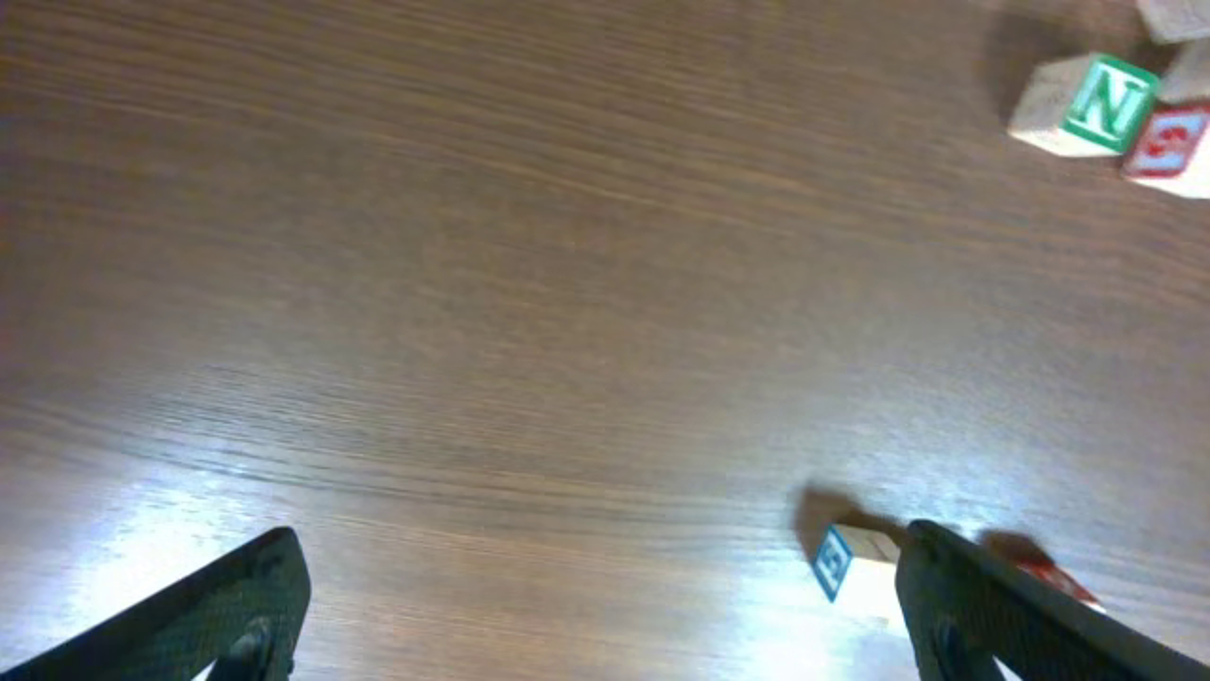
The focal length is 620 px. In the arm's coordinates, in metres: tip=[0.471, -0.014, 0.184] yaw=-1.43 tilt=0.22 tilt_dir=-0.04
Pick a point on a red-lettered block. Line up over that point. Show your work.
Red-lettered block: at (1165, 167)
Spot straight below the gripper: (591, 313)
Error right in the picture ≈ 0.239 m
Error up in the picture ≈ 0.067 m
Picture right, in the arm's axes = (cos(yaw), sin(yaw)) = (cos(-1.43), sin(-1.43)) = (0.140, -0.990)
Picture up, in the arm's axes = (-sin(yaw), cos(yaw)) = (0.990, 0.140)
Move = error right × picture right + error up × picture up = 0.239 × (0.140, -0.990) + 0.067 × (0.990, 0.140) = (0.100, -0.227) m
Target = tip + move = (0.471, -0.014) + (0.100, -0.227) = (0.571, -0.241) m
Distance to move = √(0.100² + (-0.227)²) = 0.248 m
Already lined up (within 0.02 m)? 0.248 ≥ 0.02, so no
